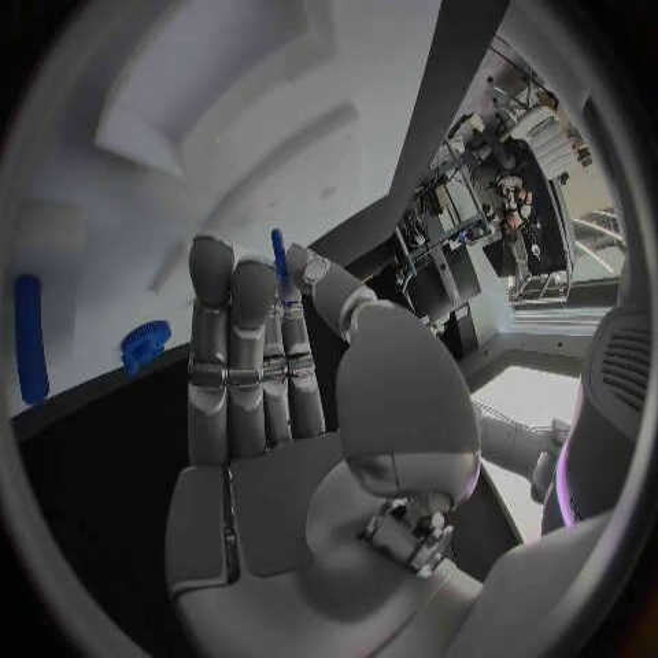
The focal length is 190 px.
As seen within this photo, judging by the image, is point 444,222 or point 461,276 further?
point 444,222

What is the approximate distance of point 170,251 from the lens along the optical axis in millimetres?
93

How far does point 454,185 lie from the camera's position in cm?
218.7

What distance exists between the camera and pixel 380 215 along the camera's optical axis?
30.5cm

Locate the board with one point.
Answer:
(206,84)

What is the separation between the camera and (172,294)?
13.4cm

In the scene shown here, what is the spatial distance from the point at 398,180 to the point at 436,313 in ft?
4.008

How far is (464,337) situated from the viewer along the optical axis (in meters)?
3.051

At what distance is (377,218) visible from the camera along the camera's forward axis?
0.310 meters

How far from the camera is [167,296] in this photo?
0.133 m

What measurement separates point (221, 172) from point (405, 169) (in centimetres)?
20.1

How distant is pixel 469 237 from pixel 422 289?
558 millimetres

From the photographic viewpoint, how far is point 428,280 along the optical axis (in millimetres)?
1159

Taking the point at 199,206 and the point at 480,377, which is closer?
the point at 199,206

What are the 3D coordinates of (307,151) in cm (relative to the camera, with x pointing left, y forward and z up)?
(1.0, 8.7, 8.1)

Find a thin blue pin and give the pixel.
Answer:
(278, 257)

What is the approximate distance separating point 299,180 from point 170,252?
0.316ft

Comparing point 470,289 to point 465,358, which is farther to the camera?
point 465,358

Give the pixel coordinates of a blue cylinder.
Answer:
[32,357]

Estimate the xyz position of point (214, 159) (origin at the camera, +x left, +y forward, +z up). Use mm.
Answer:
(51, 63, 63)
